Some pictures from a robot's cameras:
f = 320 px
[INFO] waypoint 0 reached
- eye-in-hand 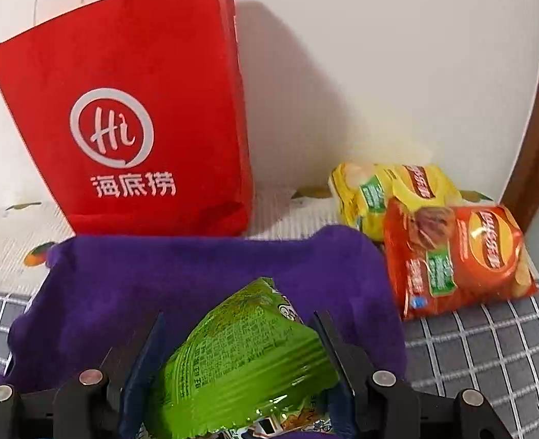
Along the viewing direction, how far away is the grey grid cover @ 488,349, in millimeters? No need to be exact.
About 237 mm
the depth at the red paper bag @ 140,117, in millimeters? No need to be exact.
About 241 mm
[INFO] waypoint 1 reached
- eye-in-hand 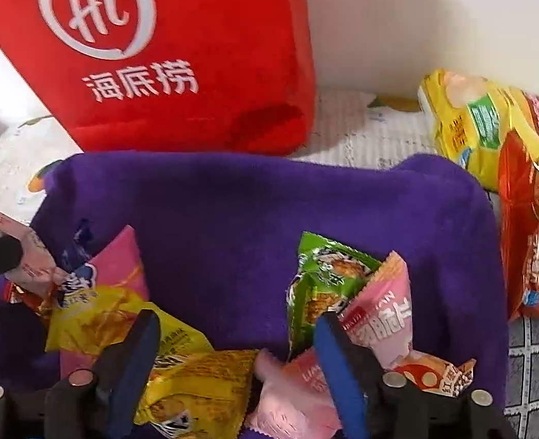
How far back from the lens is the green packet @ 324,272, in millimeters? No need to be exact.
About 146 mm
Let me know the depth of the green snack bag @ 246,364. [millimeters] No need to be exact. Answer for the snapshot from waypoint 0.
About 74 mm
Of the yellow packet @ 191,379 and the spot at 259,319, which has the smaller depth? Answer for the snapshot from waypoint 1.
The yellow packet @ 191,379
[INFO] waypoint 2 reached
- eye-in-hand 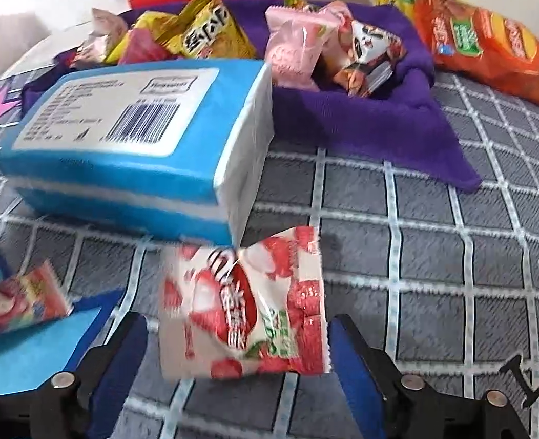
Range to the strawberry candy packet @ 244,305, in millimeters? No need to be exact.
About 117 mm
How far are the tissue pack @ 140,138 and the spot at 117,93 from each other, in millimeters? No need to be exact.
About 47 mm
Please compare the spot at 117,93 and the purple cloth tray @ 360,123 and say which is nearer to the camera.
The spot at 117,93
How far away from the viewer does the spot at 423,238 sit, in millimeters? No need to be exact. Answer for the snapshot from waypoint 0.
About 269 mm
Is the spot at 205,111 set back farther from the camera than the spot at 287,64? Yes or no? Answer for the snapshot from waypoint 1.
Yes
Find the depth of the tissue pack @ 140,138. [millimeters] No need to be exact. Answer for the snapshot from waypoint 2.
About 121 mm
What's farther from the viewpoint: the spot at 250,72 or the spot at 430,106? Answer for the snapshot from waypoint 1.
The spot at 430,106
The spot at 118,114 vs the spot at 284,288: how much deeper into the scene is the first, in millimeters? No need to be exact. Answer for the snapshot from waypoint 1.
About 33 mm
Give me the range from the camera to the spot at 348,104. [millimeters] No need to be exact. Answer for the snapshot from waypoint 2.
About 166 mm
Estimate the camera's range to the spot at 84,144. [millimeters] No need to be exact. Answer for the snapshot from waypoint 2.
About 123 mm
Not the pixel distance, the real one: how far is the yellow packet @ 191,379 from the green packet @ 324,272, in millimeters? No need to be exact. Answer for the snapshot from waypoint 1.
About 77 mm
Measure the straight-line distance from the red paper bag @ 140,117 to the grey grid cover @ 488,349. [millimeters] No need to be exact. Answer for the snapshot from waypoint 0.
About 387 mm
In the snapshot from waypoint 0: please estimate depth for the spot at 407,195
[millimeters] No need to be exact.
About 330 mm
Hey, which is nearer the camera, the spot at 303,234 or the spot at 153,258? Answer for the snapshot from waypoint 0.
The spot at 153,258
